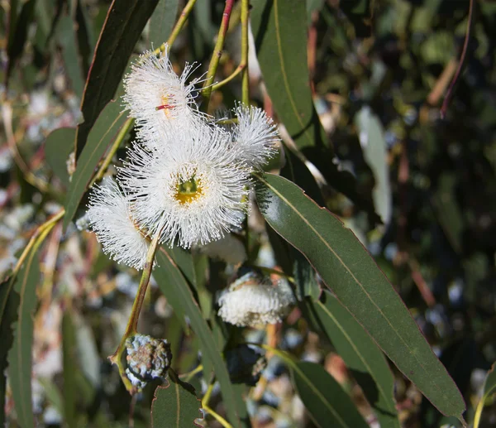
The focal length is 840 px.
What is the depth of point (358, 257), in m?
0.343
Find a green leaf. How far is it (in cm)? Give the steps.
Position in the image: (358, 286)
Edge pixels: (265, 175), (462, 412)
Span in the image = √((462 − 265)² + (412 − 175)²) = 308 px
Actual span ≈ 12.5 cm
Depth = focal length × actual span / span in the image = 840 × 12.5 / 308 = 34.1 cm
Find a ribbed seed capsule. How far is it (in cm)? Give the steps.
Position in the image: (146, 359)
Edge pixels: (138, 389), (153, 338)
Span in the image = √((153 − 138)² + (389 − 338)²) = 53 px
Actual span ≈ 2.1 cm
Depth = focal length × actual span / span in the image = 840 × 2.1 / 53 = 33.3 cm
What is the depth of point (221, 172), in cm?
32.6
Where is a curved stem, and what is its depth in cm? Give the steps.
Position in the image: (135, 314)
Edge pixels: (126, 388), (159, 231)
Span in the image = √((159 − 126)² + (388 − 231)²) = 160 px
Actual span ≈ 6.1 cm
Depth = focal length × actual span / span in the image = 840 × 6.1 / 160 = 32.0 cm
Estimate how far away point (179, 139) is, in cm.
32.0
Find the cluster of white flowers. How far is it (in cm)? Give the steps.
Position in the image: (177, 167)
Edge pixels: (131, 265), (200, 81)
Span in the image = √((200 − 131)² + (265 − 81)²) = 197 px
Actual span ≈ 7.7 cm
Depth = focal length × actual span / span in the image = 840 × 7.7 / 197 = 32.8 cm
